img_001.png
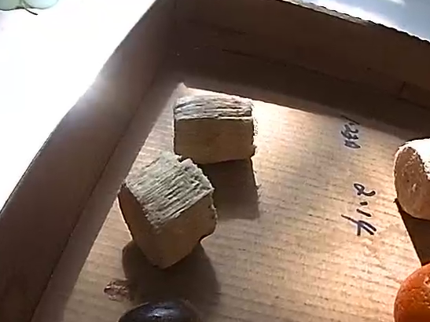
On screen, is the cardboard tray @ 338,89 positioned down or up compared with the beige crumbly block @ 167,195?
up
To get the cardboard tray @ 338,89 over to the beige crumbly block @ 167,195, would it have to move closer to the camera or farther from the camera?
closer
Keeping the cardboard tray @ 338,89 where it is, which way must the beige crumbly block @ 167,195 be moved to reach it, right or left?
right
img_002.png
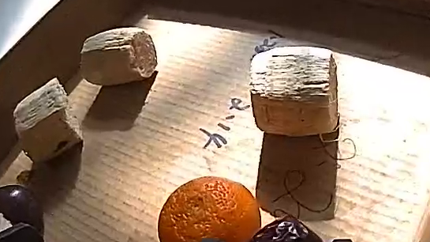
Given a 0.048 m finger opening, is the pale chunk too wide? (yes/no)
no
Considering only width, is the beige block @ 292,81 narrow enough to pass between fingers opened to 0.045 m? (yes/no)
yes
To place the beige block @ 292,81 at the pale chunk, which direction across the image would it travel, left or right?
left
